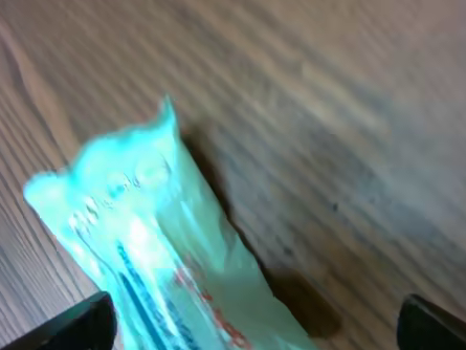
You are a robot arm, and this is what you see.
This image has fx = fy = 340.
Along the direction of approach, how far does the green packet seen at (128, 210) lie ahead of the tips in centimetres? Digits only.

4.0

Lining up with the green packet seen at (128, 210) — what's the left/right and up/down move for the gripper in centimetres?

4.8 left / 1.0 up

